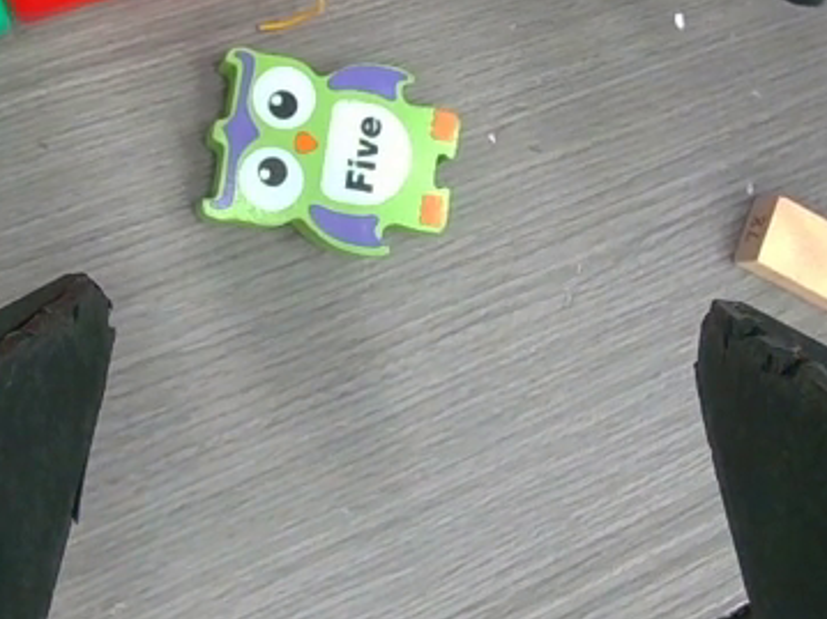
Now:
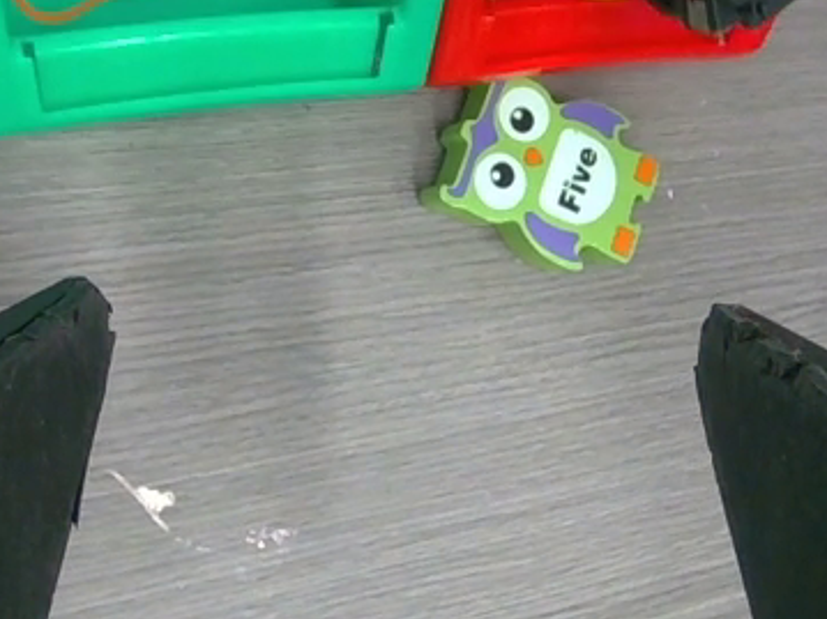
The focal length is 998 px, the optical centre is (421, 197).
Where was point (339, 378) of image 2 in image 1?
[147, 430]
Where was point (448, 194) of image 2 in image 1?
[212, 207]
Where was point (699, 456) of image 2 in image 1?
[582, 415]
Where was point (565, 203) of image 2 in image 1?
[354, 185]
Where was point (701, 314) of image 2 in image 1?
[555, 261]
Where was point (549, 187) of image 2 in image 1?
[331, 172]
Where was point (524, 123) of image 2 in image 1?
[285, 107]
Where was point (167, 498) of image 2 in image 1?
out of view
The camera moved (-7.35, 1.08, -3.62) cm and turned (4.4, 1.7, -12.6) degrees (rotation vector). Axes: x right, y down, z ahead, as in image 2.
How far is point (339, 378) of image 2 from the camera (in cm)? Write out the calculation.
Same point in image 1: (147, 430)
Lens distortion: small
Without the rotation = (147, 430) rotated by (-4.4, -1.7, 12.6) degrees = (55, 443)
Disparity in x = 55 - 339 = -284 px
Pixels from centre = 55 - 421 = -366 px
Depth = (focal length × move right - pixels from centre × move ahead) / disparity = (998 × (-7.35) - (-366) × (-3.62)) / (-284) = (-7335.3 - 1324.92) / (-284) = -8660.22 / (-284) = 30.5 cm
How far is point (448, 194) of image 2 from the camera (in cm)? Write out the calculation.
Same point in image 1: (212, 207)
Lens distortion: small
Without the rotation = (212, 207) rotated by (-4.4, -1.7, 12.6) degrees = (175, 234)
Disparity in x = 175 - 448 = -273 px
Pixels from centre = 175 - 421 = -246 px
Depth = (focal length × move right - pixels from centre × move ahead) / disparity = (998 × (-7.35) - (-246) × (-3.62)) / (-273) = (-7335.3 - 890.52) / (-273) = -8225.82 / (-273) = 30.1 cm
